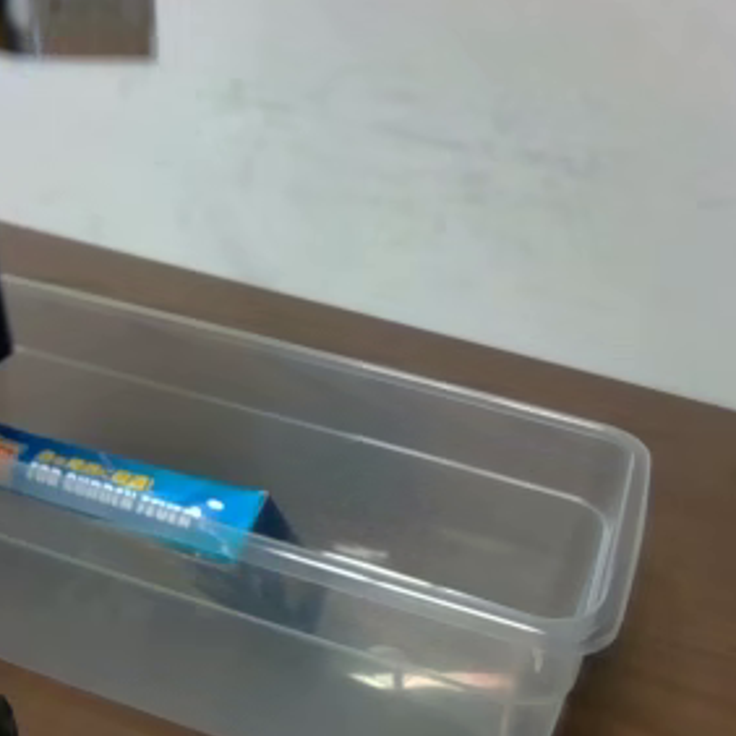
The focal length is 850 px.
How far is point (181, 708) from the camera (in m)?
0.292
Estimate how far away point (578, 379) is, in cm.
60.6
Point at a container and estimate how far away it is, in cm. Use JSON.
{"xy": [369, 648], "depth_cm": 24.0}
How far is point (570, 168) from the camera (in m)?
0.558
